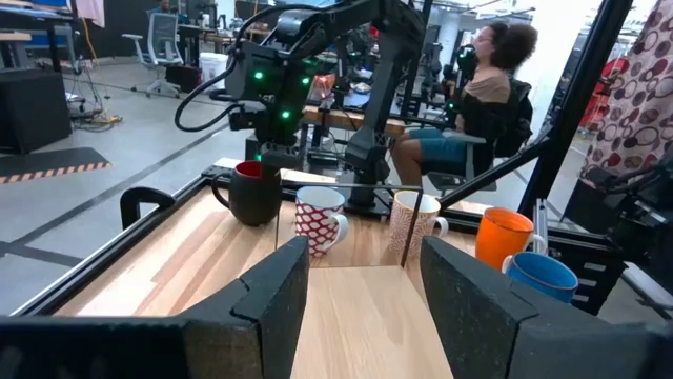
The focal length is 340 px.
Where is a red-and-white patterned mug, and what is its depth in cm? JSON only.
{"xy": [321, 220], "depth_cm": 56.8}
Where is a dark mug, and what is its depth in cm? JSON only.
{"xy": [256, 190], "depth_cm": 62.0}
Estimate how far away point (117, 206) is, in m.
2.316
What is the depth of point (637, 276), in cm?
230.4
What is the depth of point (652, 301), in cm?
210.2
